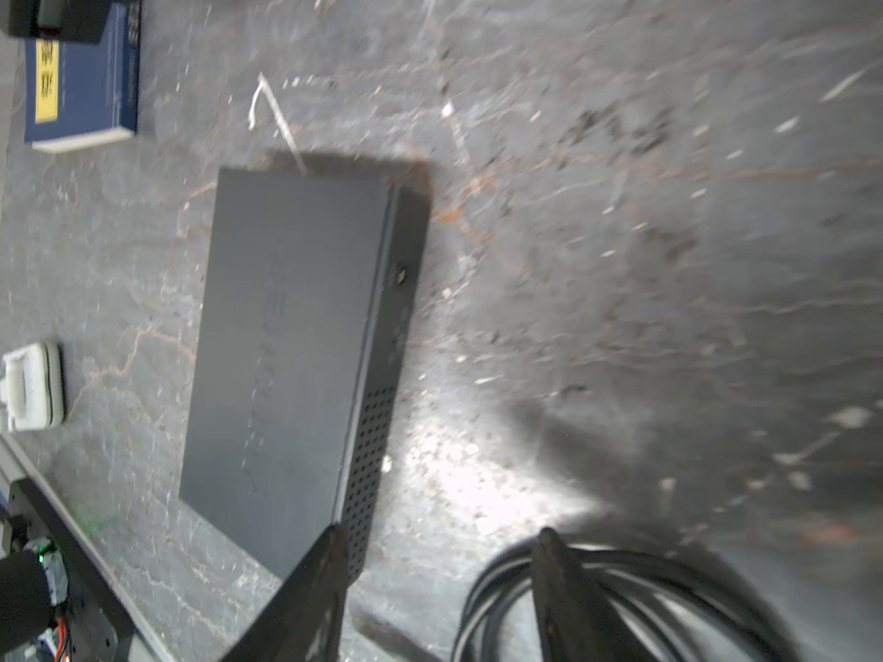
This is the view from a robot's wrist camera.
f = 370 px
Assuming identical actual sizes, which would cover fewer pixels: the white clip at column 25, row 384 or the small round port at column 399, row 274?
The white clip.
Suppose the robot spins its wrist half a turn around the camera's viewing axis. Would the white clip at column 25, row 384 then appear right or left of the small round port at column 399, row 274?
Right.
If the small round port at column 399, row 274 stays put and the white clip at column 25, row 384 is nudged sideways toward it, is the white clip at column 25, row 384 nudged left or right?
Right.
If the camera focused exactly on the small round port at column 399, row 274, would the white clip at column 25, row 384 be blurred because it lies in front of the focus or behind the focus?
Behind the focus.
